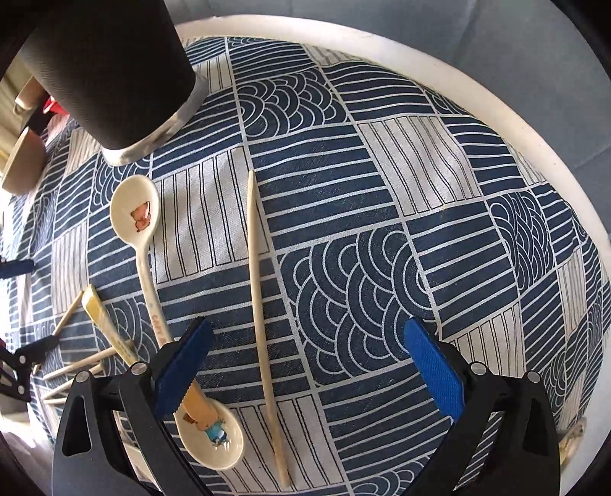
- Which is farther away in this picture, point (244, 105) or point (394, 326)? Use a full sentence.
- As for point (244, 105) and point (394, 326), the farther away is point (244, 105).
- Which is farther away in this picture, point (228, 241) or point (262, 84)? Use a full sentence.
- As for point (228, 241) and point (262, 84), the farther away is point (262, 84).
- depth of point (280, 319)
(Unit: inches) Use a full sentence.
- The camera sees point (280, 319) at a depth of 4.4 inches.
